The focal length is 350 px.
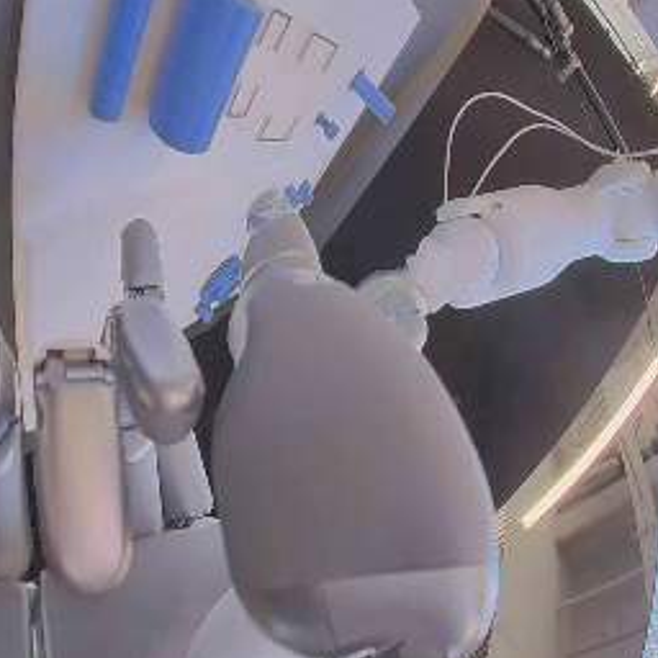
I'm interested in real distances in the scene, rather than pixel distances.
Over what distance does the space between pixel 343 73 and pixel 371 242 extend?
22.59 inches

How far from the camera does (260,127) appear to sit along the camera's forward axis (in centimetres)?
20.3

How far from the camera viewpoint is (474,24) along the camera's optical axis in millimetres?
583

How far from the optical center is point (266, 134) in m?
0.21

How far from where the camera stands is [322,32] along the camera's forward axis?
0.685 ft

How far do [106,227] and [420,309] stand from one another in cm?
41.2

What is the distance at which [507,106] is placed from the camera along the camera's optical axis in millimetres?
688

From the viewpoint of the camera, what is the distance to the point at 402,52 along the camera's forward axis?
372 mm

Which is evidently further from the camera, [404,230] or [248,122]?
[404,230]

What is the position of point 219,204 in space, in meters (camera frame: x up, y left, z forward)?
(0.081, 0.085, 0.261)

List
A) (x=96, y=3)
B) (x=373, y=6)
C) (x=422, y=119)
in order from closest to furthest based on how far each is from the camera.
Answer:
(x=96, y=3) < (x=373, y=6) < (x=422, y=119)

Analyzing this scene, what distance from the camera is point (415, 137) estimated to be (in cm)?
74.8

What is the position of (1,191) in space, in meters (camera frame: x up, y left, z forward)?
(0.047, 0.129, 0.092)

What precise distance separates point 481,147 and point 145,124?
768 mm

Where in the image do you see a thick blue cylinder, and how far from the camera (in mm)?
(204,57), 114 mm

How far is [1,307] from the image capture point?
12.6 cm

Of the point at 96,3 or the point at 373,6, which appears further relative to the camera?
the point at 373,6

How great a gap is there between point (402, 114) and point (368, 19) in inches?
14.82
